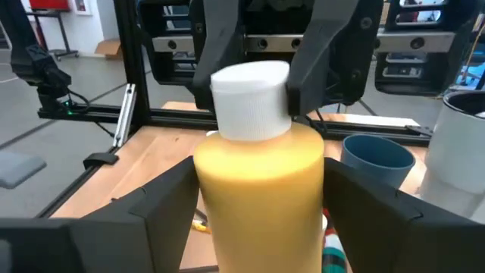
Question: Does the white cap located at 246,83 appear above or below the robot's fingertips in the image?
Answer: In the image, the white cap located at 246,83 is above the robot's fingertips.

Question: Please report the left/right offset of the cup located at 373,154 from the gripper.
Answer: It comes to 17.7 centimetres to the right.

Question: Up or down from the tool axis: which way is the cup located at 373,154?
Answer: Move the gripper down.

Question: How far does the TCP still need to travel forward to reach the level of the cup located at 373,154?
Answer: 22.0 centimetres ahead.

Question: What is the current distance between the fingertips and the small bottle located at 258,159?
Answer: I'd put it at 3.0 centimetres.

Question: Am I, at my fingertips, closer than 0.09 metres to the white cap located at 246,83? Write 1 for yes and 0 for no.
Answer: 1

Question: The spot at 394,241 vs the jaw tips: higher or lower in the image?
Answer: In the image, the spot at 394,241 appears lower than the jaw tips.

